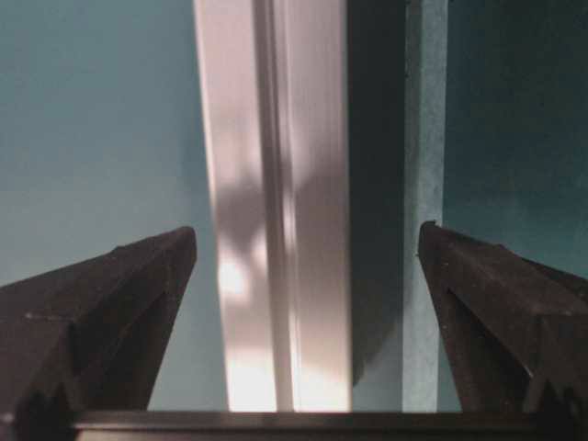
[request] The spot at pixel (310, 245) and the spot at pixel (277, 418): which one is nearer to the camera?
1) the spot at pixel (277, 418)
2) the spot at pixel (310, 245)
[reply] 1
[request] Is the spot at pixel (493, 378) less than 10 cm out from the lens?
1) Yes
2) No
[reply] 2
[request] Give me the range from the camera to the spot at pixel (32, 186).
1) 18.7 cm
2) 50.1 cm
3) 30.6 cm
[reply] 1
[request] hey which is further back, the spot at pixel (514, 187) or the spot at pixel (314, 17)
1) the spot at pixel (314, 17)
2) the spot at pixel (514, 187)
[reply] 2
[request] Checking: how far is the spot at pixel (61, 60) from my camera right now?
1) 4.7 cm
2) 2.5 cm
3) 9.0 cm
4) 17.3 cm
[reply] 4
